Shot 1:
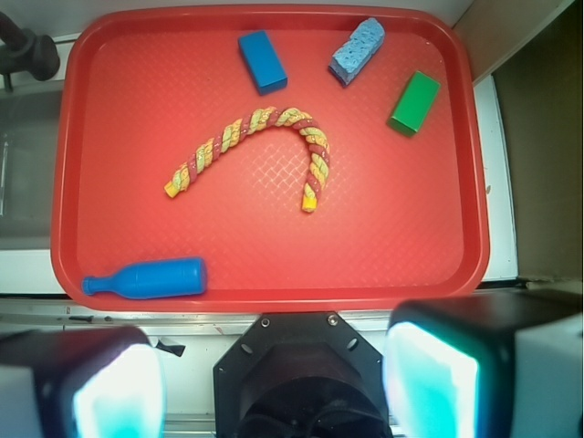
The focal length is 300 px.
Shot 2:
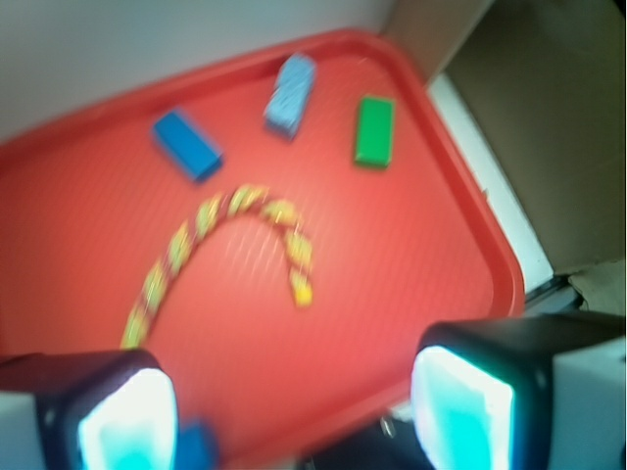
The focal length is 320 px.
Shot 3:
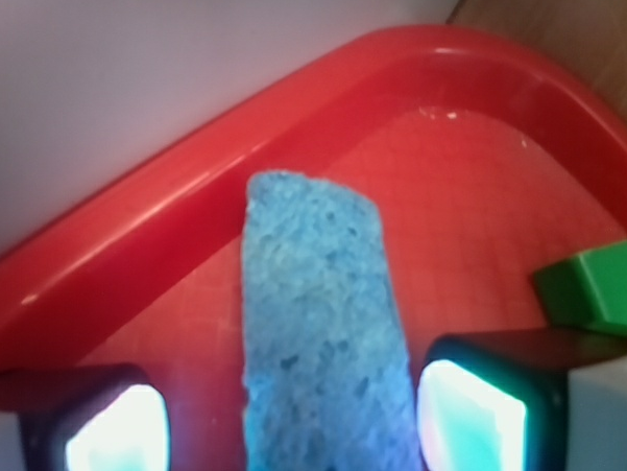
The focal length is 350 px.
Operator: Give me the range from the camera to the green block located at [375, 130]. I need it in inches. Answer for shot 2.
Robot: 10.6
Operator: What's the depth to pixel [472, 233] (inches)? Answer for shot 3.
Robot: 3.6
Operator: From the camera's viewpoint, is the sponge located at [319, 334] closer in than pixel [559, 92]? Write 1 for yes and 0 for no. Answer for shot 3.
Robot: 1
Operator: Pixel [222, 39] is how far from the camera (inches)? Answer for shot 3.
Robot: 2.5
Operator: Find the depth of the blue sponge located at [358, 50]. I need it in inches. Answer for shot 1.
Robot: 11.3
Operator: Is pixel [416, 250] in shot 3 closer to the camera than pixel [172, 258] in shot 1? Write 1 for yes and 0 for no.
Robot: 1
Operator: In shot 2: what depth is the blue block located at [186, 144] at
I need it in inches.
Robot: 10.2
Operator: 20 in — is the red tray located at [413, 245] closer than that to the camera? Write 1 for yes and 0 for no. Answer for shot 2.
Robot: 1
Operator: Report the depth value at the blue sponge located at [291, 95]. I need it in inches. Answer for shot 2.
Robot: 10.4
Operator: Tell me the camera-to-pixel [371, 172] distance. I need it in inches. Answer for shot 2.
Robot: 10.9
